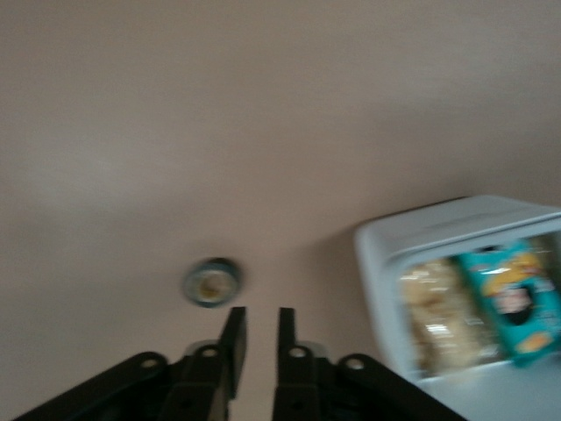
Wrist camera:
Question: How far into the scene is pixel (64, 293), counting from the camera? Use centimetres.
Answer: From the lens, pixel (64, 293) is about 35.9cm away.

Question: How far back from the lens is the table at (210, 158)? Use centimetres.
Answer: From the look of it, the table at (210, 158) is 33.1cm from the camera.

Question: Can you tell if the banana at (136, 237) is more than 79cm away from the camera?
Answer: I don't see any banana in this image.

